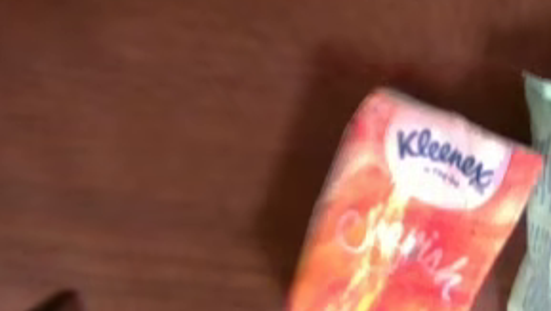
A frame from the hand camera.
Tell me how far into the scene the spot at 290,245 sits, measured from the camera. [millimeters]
It's about 207 mm away.
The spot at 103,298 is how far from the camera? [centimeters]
21.1 cm or so.
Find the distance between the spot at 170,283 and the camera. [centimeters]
The spot at 170,283 sits about 20.9 cm away.
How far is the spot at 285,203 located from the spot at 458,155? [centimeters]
Roughly 6.0 cm in a straight line.
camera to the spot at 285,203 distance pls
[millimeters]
I'd say 206 mm.
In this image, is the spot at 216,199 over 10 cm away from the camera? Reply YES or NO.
YES.
